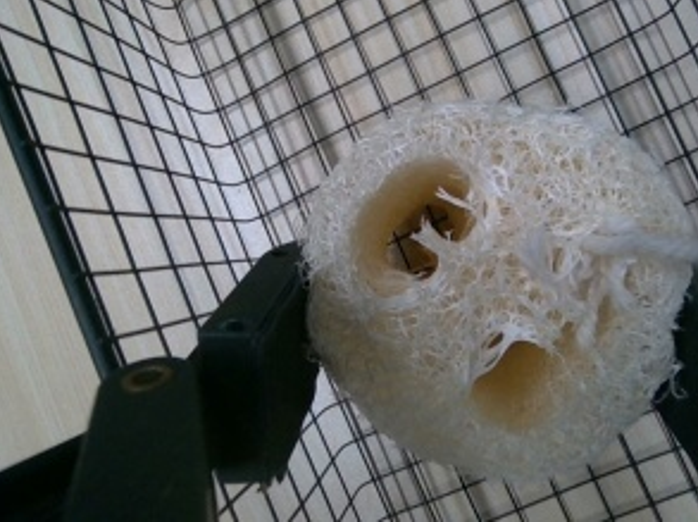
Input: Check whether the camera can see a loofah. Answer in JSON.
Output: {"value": true}
